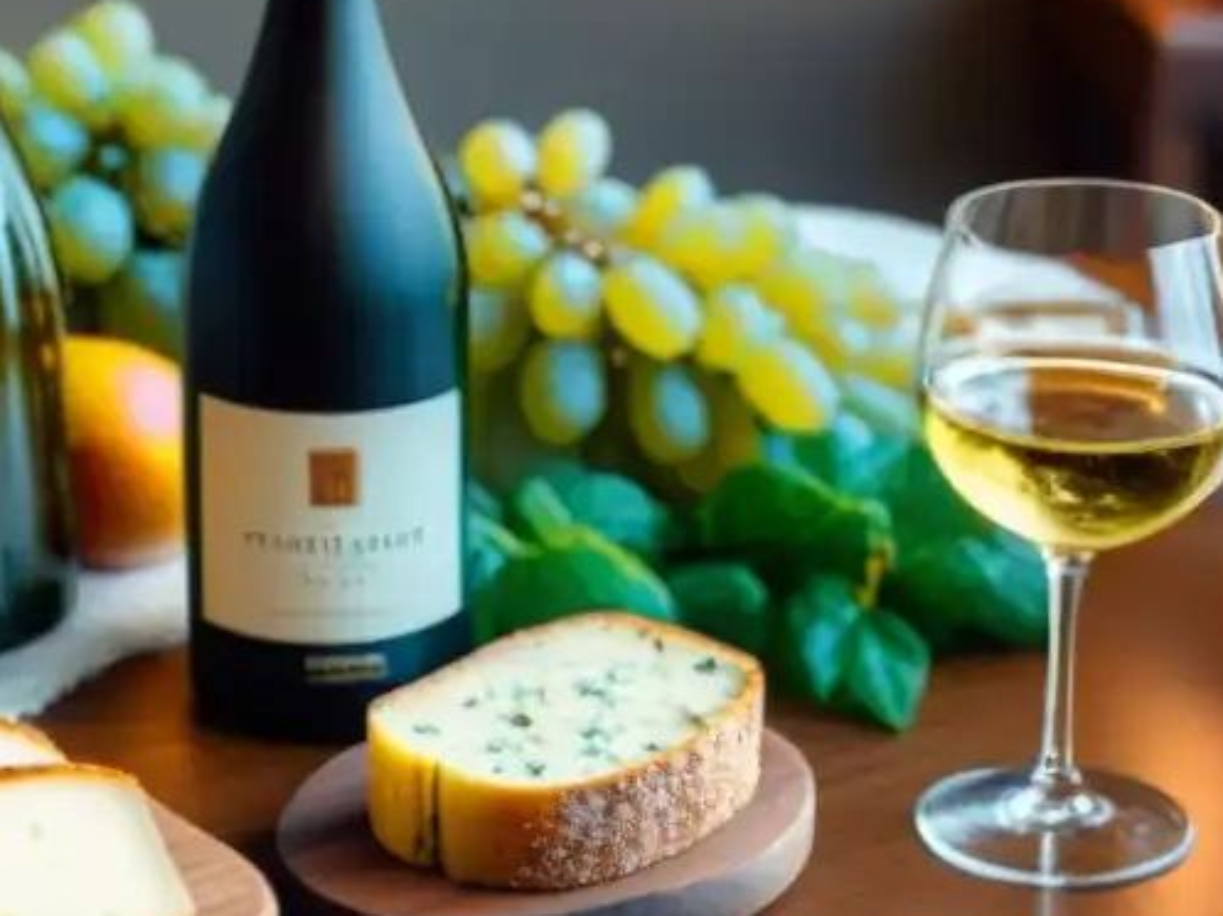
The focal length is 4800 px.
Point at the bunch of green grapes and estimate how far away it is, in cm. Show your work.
Pixel: (653, 313)
Edges: (466, 249), (906, 390)
Apparent span = sqrt((906 - 466)^2 + (390 - 249)^2) = 462 px
Real span ≈ 15.9 cm
Distance = focal length * real span / apparent span = 4800 * 15.9 / 462 = 165.2 cm
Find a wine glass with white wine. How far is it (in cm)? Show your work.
Pixel: (1076, 469)
Edges: (1051, 887), (1091, 180)
Apparent span = sqrt((1091 - 1051)^2 + (887 - 180)^2) = 708 px
Real span ≈ 20.6 cm
Distance = focal length * real span / apparent span = 4800 * 20.6 / 708 = 139.7 cm
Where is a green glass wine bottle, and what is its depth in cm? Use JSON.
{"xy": [323, 321], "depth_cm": 144.5}
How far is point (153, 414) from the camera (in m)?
1.63
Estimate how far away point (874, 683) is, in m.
1.50
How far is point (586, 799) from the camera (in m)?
1.34
